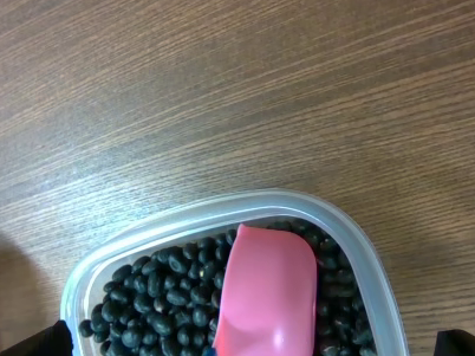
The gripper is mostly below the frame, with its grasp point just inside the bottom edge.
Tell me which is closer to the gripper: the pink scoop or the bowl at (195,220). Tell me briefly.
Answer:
The pink scoop — that one's closer.
